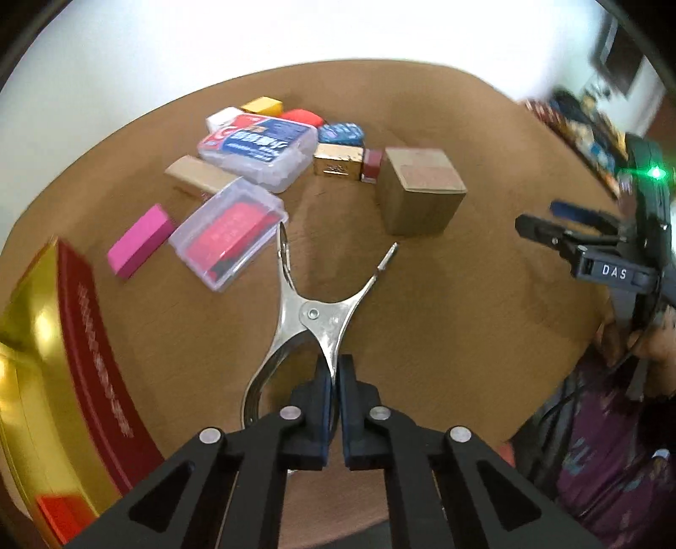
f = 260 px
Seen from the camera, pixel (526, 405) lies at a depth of 132mm.
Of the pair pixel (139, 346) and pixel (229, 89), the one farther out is pixel (229, 89).
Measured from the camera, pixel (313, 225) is 180mm away.
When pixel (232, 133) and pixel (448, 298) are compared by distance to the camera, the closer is pixel (448, 298).
